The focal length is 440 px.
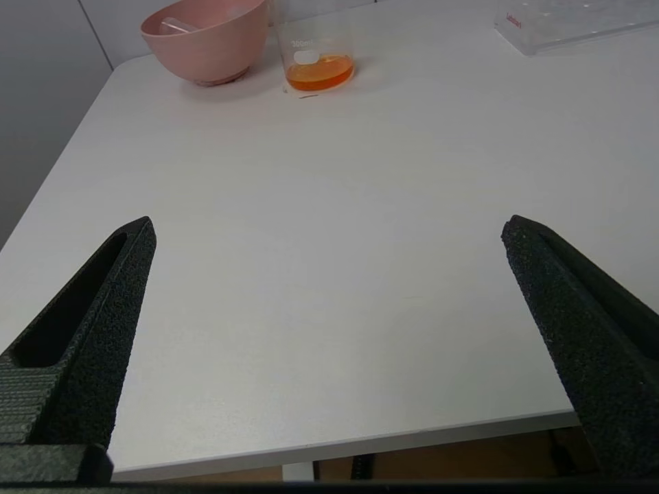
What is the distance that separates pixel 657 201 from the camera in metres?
0.29

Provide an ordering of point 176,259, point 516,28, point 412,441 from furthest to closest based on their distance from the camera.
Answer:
point 516,28 > point 176,259 > point 412,441

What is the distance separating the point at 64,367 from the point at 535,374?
213 millimetres

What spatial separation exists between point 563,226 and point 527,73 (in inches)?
7.66

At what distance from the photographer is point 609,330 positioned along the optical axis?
82 mm

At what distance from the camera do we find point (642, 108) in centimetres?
35.1

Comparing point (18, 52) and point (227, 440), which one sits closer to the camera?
point (227, 440)

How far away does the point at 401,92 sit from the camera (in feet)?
1.39

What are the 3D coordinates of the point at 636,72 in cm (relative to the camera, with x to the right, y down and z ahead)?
(25.4, -14.6, 38.4)

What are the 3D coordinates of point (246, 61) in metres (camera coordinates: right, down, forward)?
(-0.094, -0.210, 0.493)

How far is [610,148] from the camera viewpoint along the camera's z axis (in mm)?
326

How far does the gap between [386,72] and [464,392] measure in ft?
1.12

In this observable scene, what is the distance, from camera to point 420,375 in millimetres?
231

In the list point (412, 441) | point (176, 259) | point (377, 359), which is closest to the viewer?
point (412, 441)

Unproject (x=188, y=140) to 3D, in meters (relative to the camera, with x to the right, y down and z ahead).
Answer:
(-0.139, -0.105, 0.426)

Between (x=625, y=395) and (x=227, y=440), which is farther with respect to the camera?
(x=227, y=440)

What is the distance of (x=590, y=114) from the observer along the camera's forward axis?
355 mm

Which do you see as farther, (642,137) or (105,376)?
(642,137)

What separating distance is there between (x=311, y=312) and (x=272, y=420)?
2.65 inches

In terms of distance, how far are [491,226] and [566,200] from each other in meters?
0.05

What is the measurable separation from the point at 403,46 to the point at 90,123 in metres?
0.36

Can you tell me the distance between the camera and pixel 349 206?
1.071ft

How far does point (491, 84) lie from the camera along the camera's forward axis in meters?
0.41
